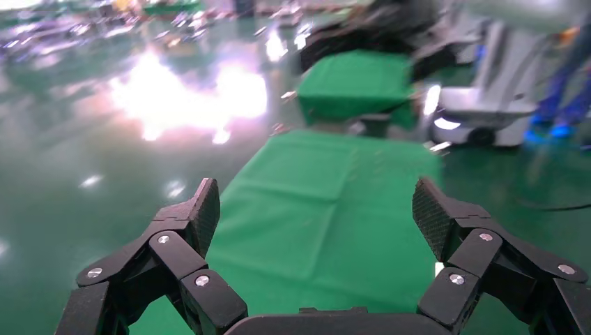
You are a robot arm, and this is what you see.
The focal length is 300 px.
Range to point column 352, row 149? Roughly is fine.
39 inches, roughly.

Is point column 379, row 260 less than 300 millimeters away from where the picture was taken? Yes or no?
no

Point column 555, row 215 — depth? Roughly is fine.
It's 53 inches away.

